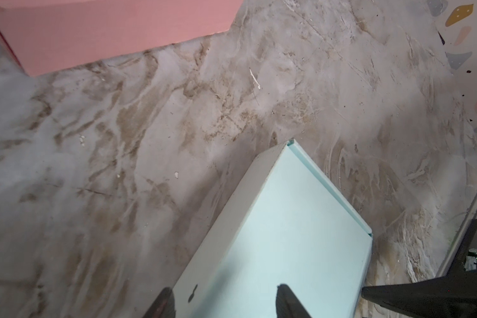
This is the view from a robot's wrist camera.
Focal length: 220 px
What's the planar correction from the current tool axis to the pink box at (63, 21), in centimeters? A rough figure will do.
Answer: left: 8 and up: 10
Where along the depth axis is the pink box at (63, 21), counting from the camera, in centimeters? A rough figure will do.
Answer: 10
